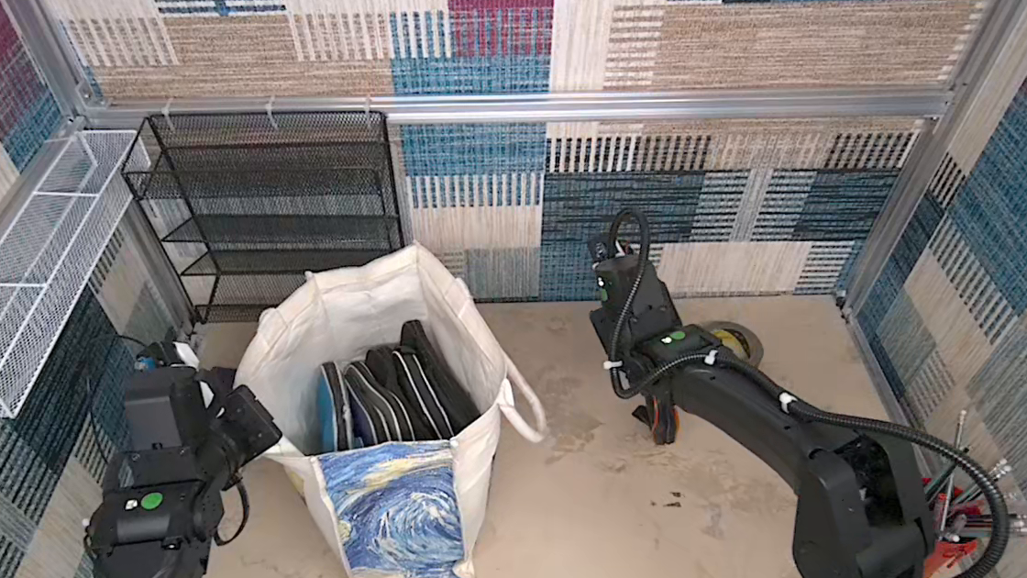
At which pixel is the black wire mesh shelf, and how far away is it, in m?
(244, 204), 1.102 m
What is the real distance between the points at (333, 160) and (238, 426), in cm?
51.6
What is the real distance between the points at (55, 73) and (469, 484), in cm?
74.3
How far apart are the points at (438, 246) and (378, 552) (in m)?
0.552
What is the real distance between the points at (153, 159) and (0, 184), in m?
0.197
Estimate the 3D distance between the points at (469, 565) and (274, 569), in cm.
26.2
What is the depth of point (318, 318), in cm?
90.9
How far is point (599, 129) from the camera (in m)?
1.014
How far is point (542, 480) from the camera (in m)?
1.028
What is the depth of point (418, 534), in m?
0.820
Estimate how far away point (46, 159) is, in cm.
87.4
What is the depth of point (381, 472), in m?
0.731
